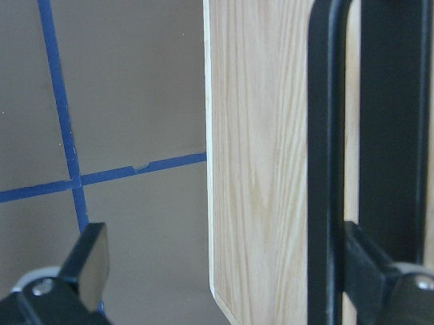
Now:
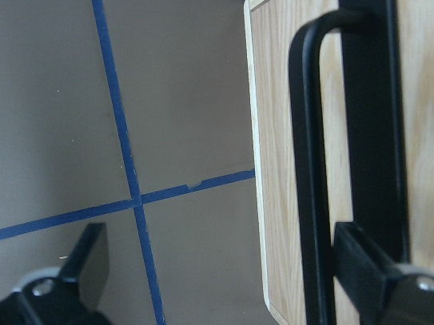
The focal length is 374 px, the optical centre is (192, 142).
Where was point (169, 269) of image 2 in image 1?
[111, 255]
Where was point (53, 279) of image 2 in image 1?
on the gripper
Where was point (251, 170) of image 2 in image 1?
[202, 153]
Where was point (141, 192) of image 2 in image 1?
[81, 173]
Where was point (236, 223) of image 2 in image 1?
[184, 208]
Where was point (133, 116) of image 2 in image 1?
[74, 88]
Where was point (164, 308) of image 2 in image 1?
[103, 296]
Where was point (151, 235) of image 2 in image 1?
[91, 218]
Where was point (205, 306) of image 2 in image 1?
[147, 293]
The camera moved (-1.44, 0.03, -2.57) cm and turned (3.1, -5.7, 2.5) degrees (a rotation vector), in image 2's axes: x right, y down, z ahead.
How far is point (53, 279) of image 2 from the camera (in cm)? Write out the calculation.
Match in image 1: it moves with the camera, so can't triangulate
Estimated depth ≈ 10.6 cm
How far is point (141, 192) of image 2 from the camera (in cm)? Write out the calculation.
Match in image 1: (81, 173)
Lens distortion: small
Without the rotation = (81, 173) rotated by (-3.1, 5.7, -2.5) degrees = (122, 196)
Shift in x = 122 - 141 = -19 px
Pixels from centre = 122 - 192 = -70 px
Depth = (focal length * move right - pixels from centre * move ahead) / shift = (374 * (-1.44) - (-70) * (-2.57)) / (-19) = (-538.56 - 179.9) / (-19) = -718.46 / (-19) = 37.8 cm
